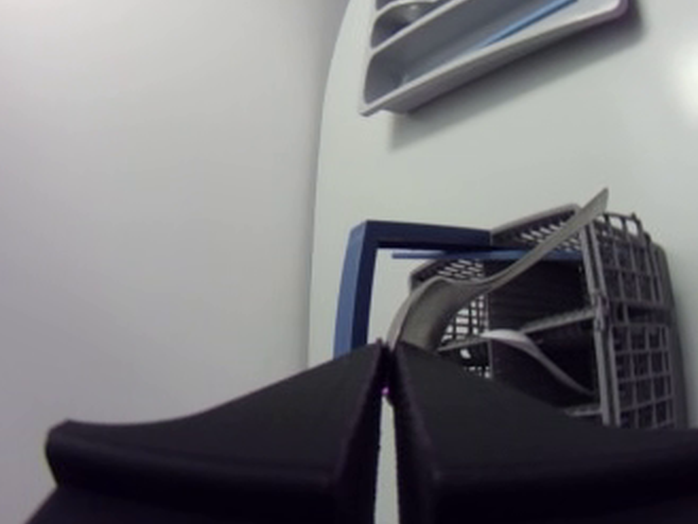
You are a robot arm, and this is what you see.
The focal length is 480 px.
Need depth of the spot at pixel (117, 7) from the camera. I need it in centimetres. Looks like 68 cm.
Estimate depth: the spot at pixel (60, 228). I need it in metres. Roughly 0.60 m from the viewpoint.
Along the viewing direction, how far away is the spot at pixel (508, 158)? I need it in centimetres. Estimated at 43 cm.
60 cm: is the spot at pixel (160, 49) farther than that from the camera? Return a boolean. true
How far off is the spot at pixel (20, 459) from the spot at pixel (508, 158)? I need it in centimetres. Roughly 72 cm in a straight line.
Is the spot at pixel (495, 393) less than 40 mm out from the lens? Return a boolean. false
